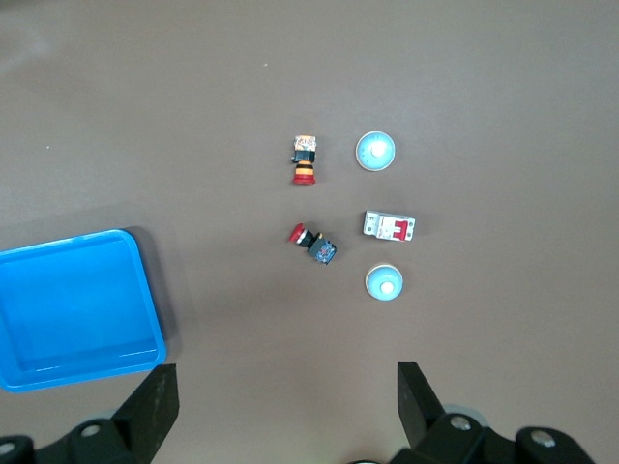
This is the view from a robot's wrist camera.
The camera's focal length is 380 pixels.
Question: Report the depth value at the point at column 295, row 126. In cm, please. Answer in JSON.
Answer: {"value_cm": 62.6}

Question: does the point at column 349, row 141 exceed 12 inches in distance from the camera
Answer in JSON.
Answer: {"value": true}

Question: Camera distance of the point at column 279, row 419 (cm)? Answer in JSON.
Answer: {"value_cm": 71.7}

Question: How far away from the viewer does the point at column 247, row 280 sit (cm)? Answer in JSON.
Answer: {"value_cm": 67.3}

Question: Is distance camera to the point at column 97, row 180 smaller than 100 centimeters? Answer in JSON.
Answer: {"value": true}

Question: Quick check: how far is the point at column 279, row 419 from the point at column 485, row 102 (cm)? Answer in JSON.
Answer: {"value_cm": 67.7}

